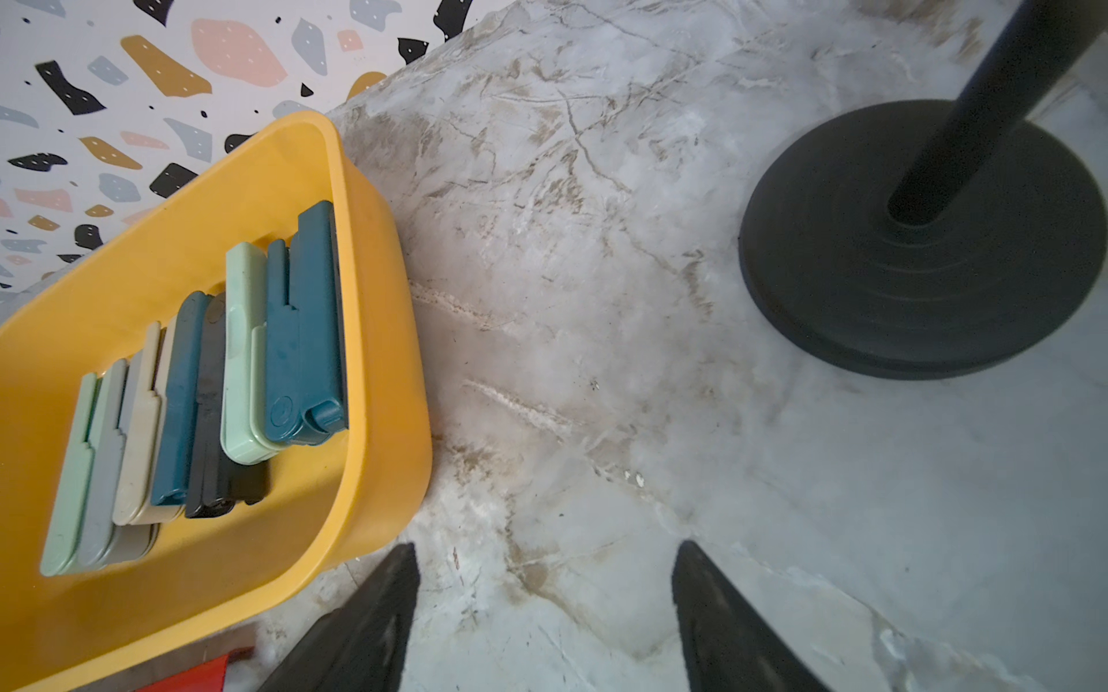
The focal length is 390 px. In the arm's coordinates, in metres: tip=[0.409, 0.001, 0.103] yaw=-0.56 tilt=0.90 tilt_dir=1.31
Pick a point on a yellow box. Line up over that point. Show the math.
Yellow box: at (117, 625)
Going straight down, the gripper lands at: (617, 541)
Gap right in the image ~ -0.331 m
Gap up in the image ~ -0.057 m
Image right, in the arm's axes = (cos(yaw), sin(yaw)) = (cos(-0.56), sin(-0.56)) = (0.847, -0.531)
Image up, in the arm's axes = (-sin(yaw), cos(yaw)) = (0.531, 0.847)
Move = gap right * image right + gap up * image up = -0.331 * (0.847, -0.531) + (-0.057) * (0.531, 0.847) = (-0.311, 0.127) m
Goal = tip + move = (0.409, 0.001) + (-0.311, 0.127) = (0.098, 0.128) m
Distance to move = sqrt((-0.311)**2 + 0.127**2) = 0.336 m
Lined up before the move (within 0.02 m)? 0.336 >= 0.02, so no
